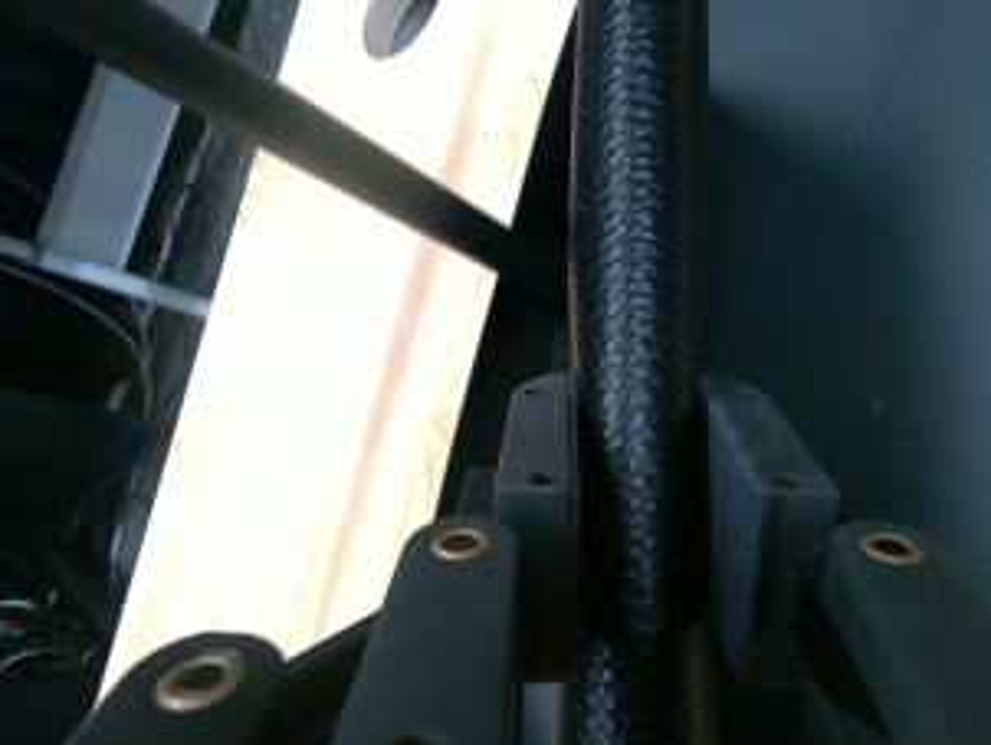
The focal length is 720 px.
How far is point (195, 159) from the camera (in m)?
1.456
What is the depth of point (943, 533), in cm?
15.1
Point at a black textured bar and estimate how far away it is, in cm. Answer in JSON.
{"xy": [123, 31], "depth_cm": 10.8}
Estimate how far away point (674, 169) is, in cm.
11.2
